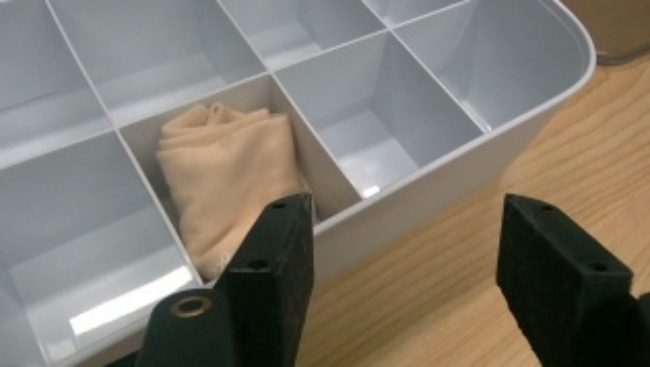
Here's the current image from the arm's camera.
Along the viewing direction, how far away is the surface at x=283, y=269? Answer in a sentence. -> From the lens, the surface at x=283, y=269 is about 7.6 cm away.
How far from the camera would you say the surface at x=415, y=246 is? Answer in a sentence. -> The surface at x=415, y=246 sits 21.3 cm from the camera.
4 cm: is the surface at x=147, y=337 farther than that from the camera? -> Yep
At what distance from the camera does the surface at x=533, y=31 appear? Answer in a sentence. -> In this image, the depth of the surface at x=533, y=31 is roughly 20.7 cm.
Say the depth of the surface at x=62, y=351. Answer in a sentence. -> The surface at x=62, y=351 appears at a camera distance of 17.6 cm.
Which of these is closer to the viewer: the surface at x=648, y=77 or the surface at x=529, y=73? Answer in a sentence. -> When the surface at x=648, y=77 and the surface at x=529, y=73 are compared by distance to the camera, the closer is the surface at x=529, y=73.
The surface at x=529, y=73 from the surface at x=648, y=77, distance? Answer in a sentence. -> distance from the surface at x=529, y=73 to the surface at x=648, y=77 is roughly 14.8 cm
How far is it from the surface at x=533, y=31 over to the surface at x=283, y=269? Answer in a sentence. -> The straight-line distance between the surface at x=533, y=31 and the surface at x=283, y=269 is 18.9 cm.
